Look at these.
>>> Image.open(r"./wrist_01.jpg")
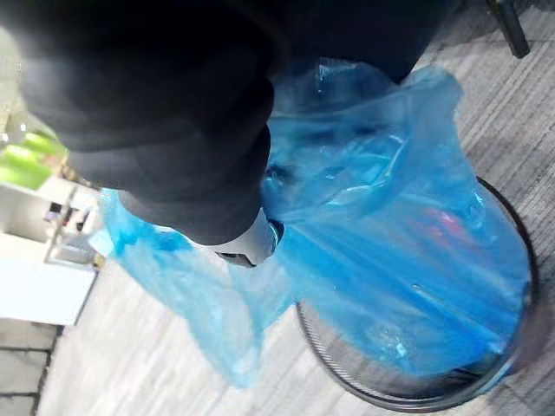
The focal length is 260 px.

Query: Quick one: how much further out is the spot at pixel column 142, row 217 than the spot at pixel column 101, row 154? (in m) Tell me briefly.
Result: The spot at pixel column 142, row 217 sits 0.020 m further back.
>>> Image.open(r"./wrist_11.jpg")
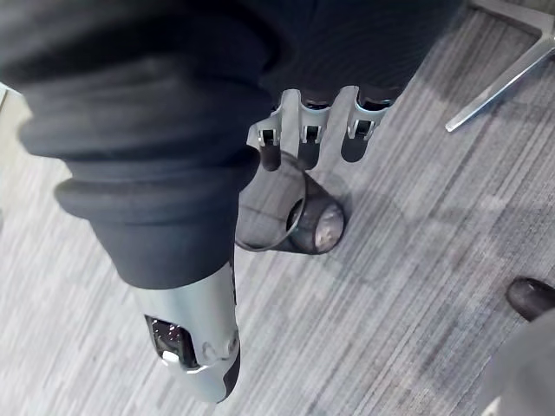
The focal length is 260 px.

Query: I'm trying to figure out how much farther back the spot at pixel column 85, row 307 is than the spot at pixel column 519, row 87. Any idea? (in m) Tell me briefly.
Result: 0.928 m behind.
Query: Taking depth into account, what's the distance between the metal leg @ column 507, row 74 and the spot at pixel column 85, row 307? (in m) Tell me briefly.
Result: approx 2.007 m
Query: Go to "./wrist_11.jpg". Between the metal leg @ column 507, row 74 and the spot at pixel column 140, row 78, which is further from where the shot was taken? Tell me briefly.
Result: The metal leg @ column 507, row 74 sits farther back.
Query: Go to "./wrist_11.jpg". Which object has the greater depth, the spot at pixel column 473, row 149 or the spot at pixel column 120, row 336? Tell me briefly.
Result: Farther: the spot at pixel column 120, row 336
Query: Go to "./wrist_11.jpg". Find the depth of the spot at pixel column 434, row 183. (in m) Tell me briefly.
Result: Roughly 0.633 m.
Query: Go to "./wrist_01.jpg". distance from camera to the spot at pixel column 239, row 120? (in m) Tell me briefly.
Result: That's 0.066 m.
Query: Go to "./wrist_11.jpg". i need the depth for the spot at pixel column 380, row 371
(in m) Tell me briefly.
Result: 0.610 m from the camera.
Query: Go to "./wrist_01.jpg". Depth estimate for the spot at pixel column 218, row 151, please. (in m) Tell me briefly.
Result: 0.066 m from the camera.
